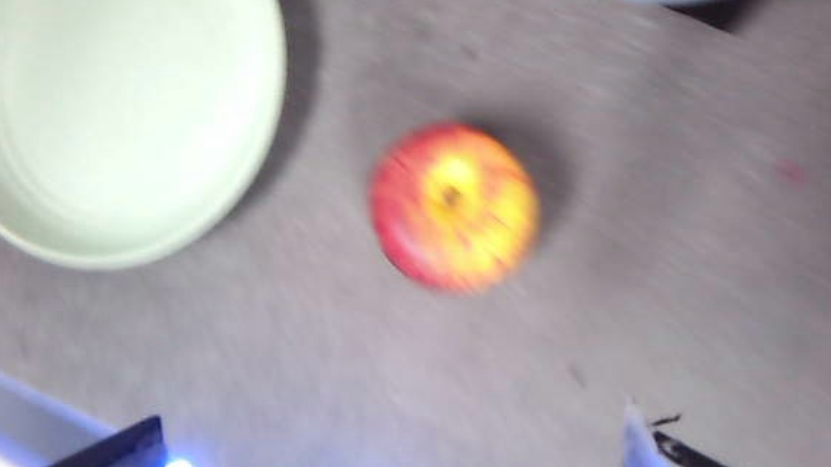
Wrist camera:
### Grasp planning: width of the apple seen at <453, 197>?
about 7.2 centimetres

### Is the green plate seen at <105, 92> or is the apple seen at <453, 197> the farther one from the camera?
the green plate

